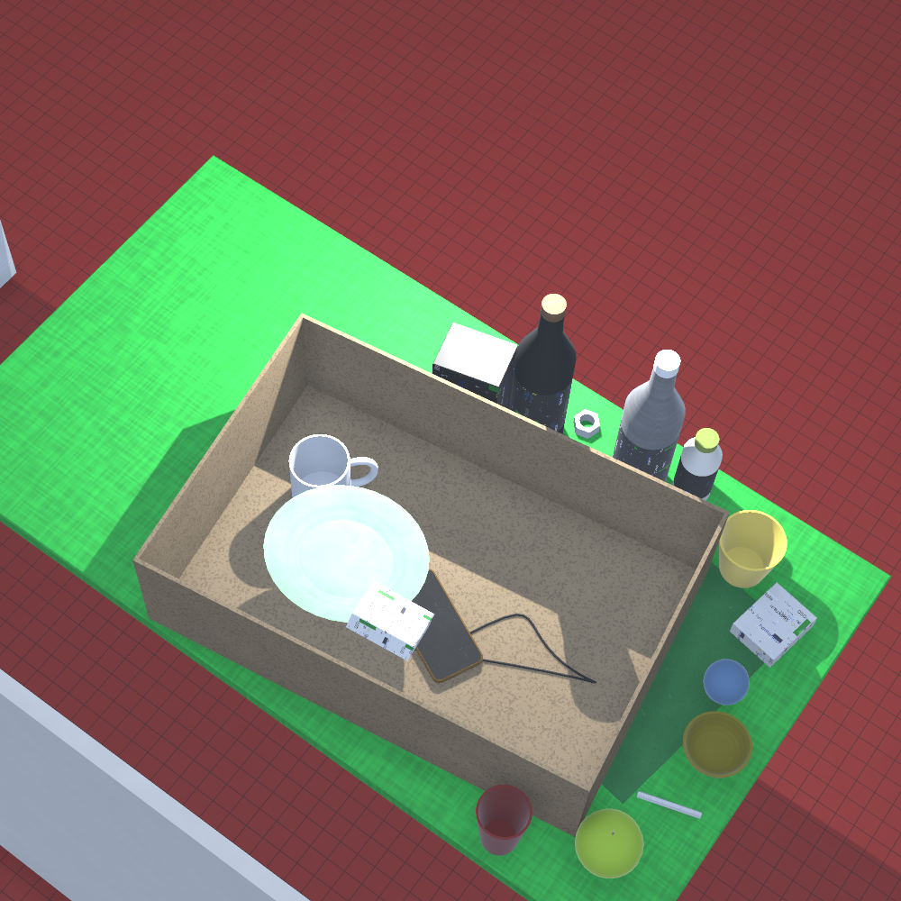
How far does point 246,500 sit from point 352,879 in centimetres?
79.4

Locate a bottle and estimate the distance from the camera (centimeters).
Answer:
(544,368), 222.8 centimeters

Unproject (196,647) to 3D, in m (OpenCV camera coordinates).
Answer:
(-0.319, 0.248, 2.249)

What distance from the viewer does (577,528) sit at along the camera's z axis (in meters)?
2.34

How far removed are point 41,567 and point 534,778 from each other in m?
1.32

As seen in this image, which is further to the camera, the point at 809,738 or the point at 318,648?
the point at 809,738

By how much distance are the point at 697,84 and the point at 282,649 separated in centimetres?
196.9

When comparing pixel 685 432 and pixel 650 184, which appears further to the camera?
pixel 650 184

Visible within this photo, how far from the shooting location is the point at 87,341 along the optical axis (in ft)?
8.08

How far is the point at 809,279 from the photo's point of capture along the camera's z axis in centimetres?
343.4

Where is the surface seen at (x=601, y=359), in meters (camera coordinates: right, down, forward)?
(0.281, -0.170, 3.330)

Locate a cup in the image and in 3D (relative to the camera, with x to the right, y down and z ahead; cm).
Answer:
(503, 818), at (6.3, 44.2, 214.5)

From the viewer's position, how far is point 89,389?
242.7 cm

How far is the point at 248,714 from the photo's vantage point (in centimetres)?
296.5

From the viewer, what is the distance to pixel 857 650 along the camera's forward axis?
306.0 centimetres

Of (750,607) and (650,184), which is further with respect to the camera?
(650,184)

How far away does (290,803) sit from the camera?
2.89m

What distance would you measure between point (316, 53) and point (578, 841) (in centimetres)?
207.1

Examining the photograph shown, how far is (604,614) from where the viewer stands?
2286mm
